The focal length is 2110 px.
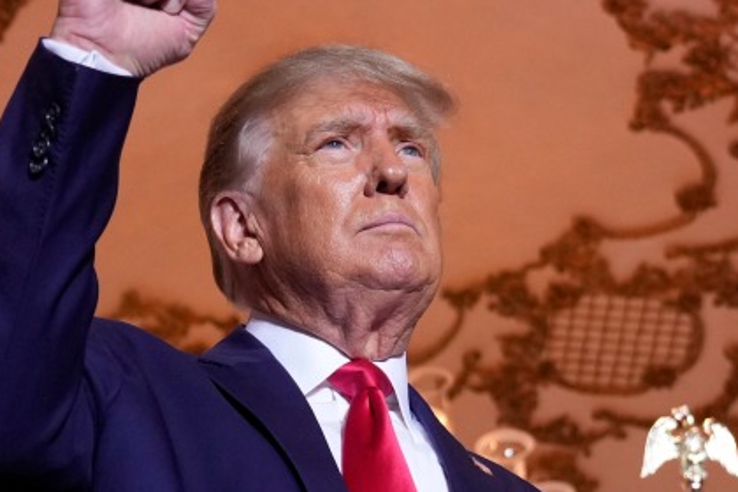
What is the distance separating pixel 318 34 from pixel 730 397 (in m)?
1.95

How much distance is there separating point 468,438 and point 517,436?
50.6 inches

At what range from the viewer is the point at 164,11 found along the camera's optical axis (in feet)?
5.35

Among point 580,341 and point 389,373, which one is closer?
point 389,373

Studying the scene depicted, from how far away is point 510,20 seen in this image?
5011 mm

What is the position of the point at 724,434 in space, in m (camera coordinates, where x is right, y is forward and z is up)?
(0.65, 3.80, -0.34)

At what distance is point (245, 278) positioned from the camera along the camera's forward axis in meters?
2.06

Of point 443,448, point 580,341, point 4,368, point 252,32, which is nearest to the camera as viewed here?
point 4,368

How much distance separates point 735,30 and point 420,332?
1.46m

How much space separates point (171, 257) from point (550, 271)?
1043mm

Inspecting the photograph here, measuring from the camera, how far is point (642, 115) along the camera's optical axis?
17.4ft

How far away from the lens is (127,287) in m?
5.82

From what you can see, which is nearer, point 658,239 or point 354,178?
point 354,178

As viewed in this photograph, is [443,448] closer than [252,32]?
Yes

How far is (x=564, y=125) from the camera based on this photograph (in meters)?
5.34

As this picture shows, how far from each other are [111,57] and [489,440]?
3730 mm

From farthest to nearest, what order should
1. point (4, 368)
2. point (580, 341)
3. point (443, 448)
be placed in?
point (580, 341) > point (443, 448) > point (4, 368)

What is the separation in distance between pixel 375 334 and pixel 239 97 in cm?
33

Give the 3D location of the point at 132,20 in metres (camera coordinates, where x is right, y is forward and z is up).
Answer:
(-0.18, 1.61, 0.17)

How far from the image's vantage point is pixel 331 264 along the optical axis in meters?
1.95

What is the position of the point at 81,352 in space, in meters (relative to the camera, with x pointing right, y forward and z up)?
(-0.21, 1.57, -0.08)

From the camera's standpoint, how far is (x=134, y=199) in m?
5.49

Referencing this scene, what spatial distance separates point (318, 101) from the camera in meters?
2.08
